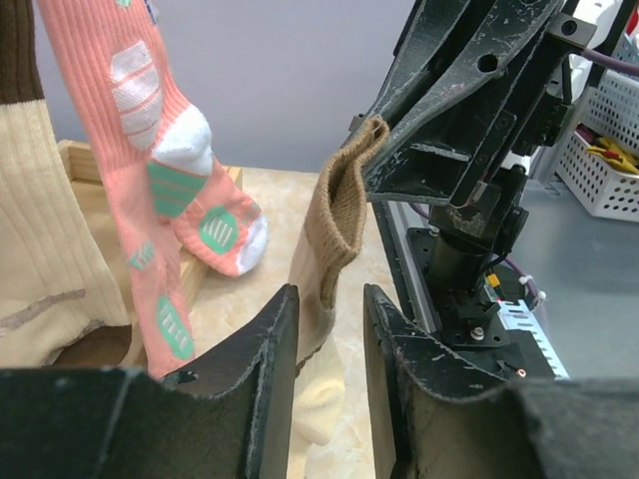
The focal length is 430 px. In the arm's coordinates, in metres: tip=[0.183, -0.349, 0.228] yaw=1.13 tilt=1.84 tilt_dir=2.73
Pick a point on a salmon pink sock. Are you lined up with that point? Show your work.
Salmon pink sock: pixel (103, 35)
Where the gripper would land if lowered straight down: (329, 295)
Offset right in the picture ≈ -0.119 m
Offset up in the picture ≈ 0.121 m
Picture right, in the arm's axes = (cos(yaw), sin(yaw)) = (cos(1.13), sin(1.13)) = (0.427, 0.904)
Picture up, in the arm's axes = (-sin(yaw), cos(yaw)) = (-0.904, 0.427)
Move = offset right · picture right + offset up · picture up = -0.119 · (0.427, 0.904) + 0.121 · (-0.904, 0.427) = (-0.160, -0.056) m
New position = tip + move = (0.183, -0.349) + (-0.160, -0.056) = (0.023, -0.405) m
Distance to move = √((-0.160)² + (-0.056)²) = 0.170 m
Lined up (within 0.02 m)? 0.170 ≥ 0.02, so no
